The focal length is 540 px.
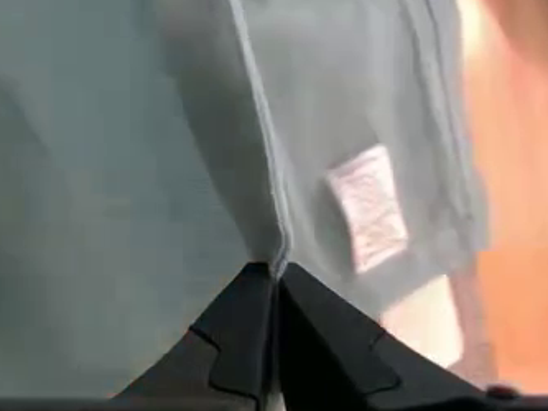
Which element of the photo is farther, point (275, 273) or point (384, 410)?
point (275, 273)

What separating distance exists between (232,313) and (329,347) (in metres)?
0.02

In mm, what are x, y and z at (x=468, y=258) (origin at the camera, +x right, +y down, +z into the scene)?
(81, 22, 229)

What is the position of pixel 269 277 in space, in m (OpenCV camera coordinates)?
(-0.001, 0.013, 0.098)

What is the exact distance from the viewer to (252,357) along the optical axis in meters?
0.07

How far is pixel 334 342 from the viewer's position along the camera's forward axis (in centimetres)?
7.2

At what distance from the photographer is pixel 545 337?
0.26 meters

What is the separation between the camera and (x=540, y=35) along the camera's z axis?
245 millimetres

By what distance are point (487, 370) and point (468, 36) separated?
14.2 centimetres

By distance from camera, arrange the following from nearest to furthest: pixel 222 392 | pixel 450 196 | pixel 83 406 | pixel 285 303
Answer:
pixel 83 406
pixel 222 392
pixel 285 303
pixel 450 196

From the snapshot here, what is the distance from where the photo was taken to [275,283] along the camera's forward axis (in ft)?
0.31

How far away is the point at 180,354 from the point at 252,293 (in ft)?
0.08

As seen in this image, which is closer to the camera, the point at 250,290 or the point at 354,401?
the point at 354,401

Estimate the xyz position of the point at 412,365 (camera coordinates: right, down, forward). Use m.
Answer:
(0.017, 0.020, 0.067)

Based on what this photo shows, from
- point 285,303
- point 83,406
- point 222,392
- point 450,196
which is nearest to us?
point 83,406

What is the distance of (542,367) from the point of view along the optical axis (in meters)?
0.26

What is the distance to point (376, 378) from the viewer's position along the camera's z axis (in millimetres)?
63

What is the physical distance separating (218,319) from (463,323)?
17.8 cm

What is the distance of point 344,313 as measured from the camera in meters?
0.08

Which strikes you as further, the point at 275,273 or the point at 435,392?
the point at 275,273

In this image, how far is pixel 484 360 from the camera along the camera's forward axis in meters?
0.24

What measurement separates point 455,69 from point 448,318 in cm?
10.0

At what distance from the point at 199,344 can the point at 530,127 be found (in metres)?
0.22
